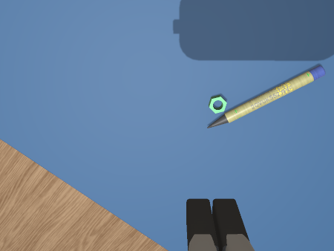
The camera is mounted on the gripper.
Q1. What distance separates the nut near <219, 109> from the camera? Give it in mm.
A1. Approx. 291 mm.

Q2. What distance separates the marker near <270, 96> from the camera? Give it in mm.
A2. Approx. 279 mm.

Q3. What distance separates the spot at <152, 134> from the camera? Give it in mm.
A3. Approx. 310 mm.

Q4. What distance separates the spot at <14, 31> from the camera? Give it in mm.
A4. Approx. 277 mm.

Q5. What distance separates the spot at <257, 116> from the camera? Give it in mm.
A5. Approx. 299 mm.

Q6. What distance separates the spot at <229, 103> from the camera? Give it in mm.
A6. Approx. 294 mm.

